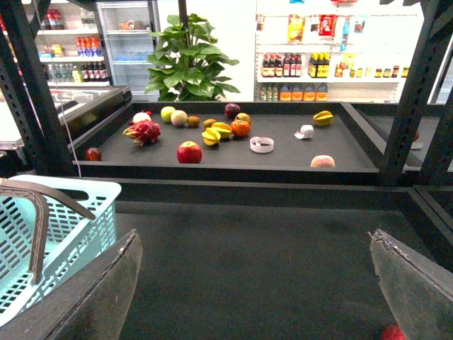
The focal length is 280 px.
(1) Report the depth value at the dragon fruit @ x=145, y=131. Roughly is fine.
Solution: 121 centimetres
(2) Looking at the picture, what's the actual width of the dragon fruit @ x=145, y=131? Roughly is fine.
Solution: 13 centimetres
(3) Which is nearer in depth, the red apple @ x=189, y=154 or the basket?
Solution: the basket
